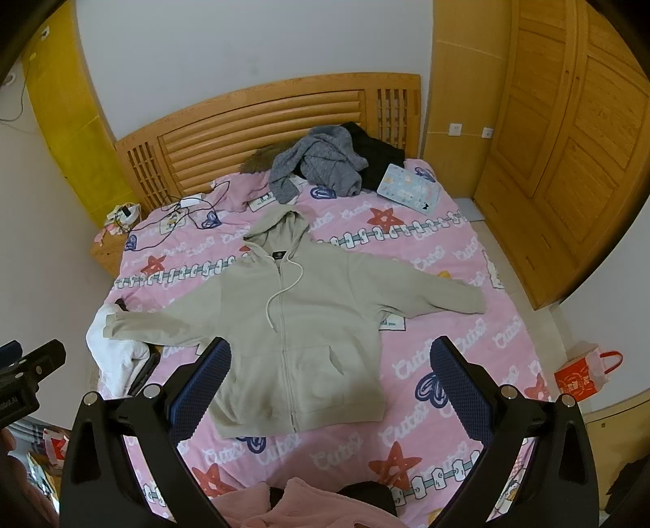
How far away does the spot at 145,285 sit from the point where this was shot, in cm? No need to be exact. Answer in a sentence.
From the viewpoint of this photo, the spot at 145,285 is 92 centimeters away.

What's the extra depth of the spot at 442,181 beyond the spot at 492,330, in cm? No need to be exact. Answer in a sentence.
From the viewpoint, the spot at 442,181 is farther than the spot at 492,330 by approximately 83 centimeters.

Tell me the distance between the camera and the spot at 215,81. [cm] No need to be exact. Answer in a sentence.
The range from the camera to the spot at 215,81 is 88 centimeters.

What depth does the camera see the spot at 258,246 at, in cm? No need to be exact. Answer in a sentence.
The distance from the camera to the spot at 258,246 comes out to 96 centimeters.

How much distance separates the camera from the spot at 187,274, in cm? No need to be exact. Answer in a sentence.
The spot at 187,274 appears at a camera distance of 95 centimeters.

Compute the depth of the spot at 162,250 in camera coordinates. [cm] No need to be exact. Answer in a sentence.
The camera sees the spot at 162,250 at a depth of 104 centimeters.

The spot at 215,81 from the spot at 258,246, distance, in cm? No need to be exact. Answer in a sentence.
A string stretched from the spot at 215,81 to the spot at 258,246 would measure 90 centimeters.

